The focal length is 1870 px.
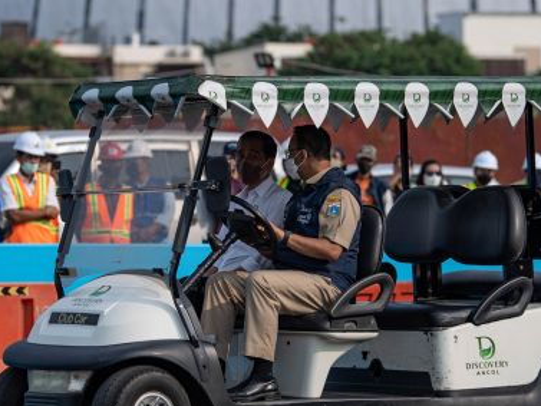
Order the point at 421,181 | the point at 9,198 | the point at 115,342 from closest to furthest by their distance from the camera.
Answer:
the point at 115,342 → the point at 9,198 → the point at 421,181

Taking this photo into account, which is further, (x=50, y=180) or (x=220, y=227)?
(x=50, y=180)

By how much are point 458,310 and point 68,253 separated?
217cm

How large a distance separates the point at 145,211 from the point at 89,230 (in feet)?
1.08

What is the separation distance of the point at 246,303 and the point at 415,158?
1946cm

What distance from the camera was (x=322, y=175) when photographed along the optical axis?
10038mm

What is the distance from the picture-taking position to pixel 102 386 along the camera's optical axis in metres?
9.23

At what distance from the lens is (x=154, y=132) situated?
10181 millimetres

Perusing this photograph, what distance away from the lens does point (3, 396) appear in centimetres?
986

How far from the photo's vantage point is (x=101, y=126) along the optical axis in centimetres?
1038

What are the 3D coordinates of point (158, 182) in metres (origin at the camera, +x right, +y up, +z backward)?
(-0.61, 0.11, -10.14)

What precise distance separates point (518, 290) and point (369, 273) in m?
0.95

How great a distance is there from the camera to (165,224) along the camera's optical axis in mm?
10471

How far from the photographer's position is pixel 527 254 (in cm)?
1067

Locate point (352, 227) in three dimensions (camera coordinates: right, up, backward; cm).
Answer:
(43, -13, -992)

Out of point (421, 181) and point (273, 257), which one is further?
point (421, 181)

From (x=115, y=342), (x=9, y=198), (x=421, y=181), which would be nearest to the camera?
(x=115, y=342)

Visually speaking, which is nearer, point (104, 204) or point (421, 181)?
point (104, 204)

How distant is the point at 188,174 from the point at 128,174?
1.58 ft

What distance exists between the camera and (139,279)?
9.66 m

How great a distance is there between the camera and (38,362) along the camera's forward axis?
31.2 ft

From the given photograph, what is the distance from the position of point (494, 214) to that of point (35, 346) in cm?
272

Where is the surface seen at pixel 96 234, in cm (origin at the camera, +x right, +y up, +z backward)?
(-96, -17, -1029)
